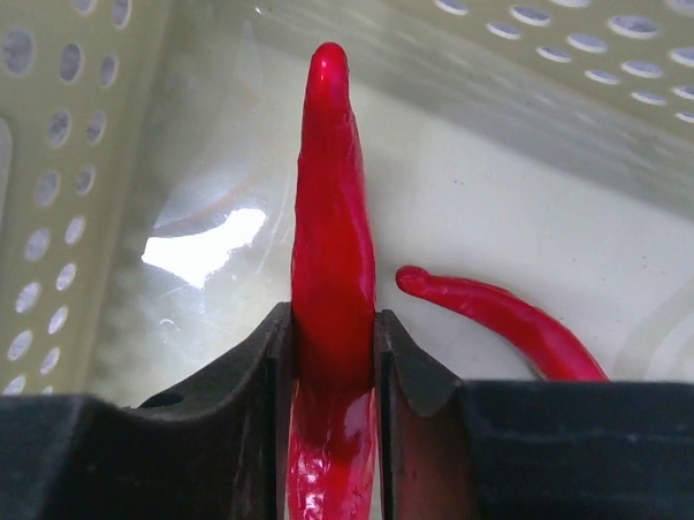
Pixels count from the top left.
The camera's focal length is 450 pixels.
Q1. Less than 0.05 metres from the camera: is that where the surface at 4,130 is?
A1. nope

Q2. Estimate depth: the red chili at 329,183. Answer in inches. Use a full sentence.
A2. The red chili at 329,183 lies at roughly 4.4 inches from the camera.

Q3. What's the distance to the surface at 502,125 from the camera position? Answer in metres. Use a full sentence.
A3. The distance from the camera to the surface at 502,125 is 0.139 metres.

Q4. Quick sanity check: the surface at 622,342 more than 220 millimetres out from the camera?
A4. nope

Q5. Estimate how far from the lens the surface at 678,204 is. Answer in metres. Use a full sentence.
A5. The z-distance from the camera to the surface at 678,204 is 0.148 metres.

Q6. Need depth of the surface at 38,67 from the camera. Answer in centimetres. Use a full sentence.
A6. The range from the camera to the surface at 38,67 is 8.9 centimetres.

